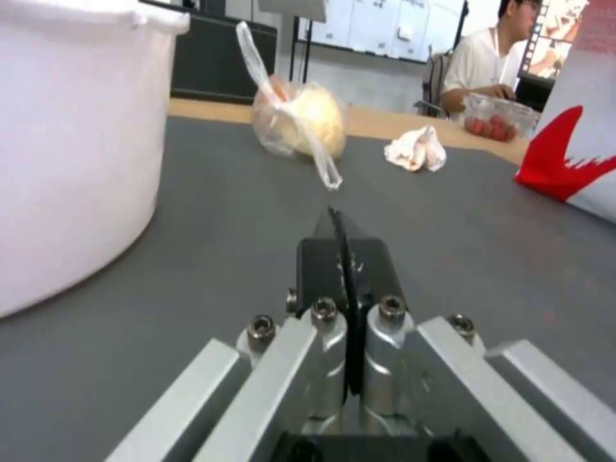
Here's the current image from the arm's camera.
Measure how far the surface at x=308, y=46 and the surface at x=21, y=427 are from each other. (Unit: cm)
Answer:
~205.9 centimeters
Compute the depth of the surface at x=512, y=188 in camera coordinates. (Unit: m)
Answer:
~0.406 meters
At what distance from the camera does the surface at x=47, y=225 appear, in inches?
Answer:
~4.7 inches
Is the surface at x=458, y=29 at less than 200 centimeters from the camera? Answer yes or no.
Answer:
no
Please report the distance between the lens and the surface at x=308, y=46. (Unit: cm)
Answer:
~194.1 centimeters
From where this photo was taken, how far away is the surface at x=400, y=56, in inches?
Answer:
~116.9 inches
